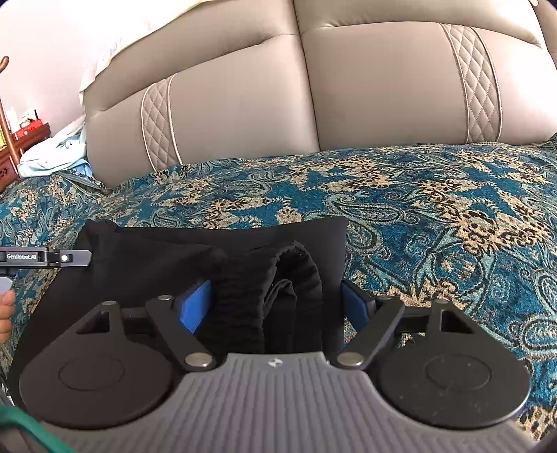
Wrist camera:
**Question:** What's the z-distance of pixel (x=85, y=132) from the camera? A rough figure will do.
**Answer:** About 66 centimeters

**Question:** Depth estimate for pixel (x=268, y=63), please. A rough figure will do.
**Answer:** About 45 centimeters

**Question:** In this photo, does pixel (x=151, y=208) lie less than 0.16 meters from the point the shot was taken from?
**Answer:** No

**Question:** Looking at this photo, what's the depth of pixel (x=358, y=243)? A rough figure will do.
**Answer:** About 19 centimeters

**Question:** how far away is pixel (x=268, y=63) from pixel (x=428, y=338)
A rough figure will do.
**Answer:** About 53 centimeters

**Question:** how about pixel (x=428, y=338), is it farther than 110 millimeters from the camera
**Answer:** No

